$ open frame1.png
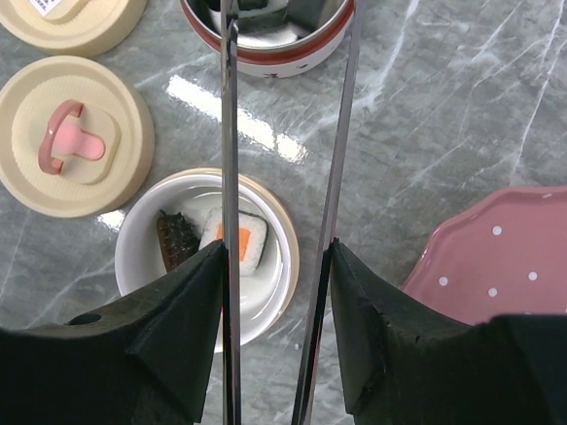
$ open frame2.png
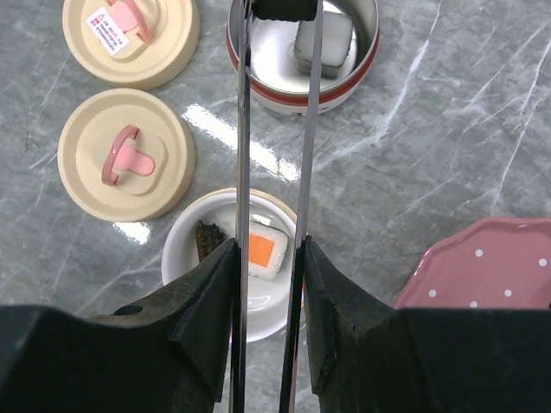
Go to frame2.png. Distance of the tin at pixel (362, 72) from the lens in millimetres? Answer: 249
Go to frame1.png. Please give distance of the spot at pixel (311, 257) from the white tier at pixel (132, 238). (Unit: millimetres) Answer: 124
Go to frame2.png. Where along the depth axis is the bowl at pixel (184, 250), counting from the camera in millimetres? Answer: 266
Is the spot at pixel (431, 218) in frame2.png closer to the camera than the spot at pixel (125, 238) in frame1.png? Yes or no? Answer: No
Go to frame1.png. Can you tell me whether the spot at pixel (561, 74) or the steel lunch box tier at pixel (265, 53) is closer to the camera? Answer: steel lunch box tier at pixel (265, 53)
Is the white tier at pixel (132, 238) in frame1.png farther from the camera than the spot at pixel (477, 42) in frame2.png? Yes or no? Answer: No
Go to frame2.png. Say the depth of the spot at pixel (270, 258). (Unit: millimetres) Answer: 265
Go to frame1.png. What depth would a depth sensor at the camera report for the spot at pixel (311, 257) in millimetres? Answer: 284
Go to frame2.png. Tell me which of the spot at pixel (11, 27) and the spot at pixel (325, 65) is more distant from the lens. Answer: spot at pixel (11, 27)
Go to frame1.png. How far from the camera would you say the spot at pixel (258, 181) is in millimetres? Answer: 283
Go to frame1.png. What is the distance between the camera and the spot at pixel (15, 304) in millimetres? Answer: 303
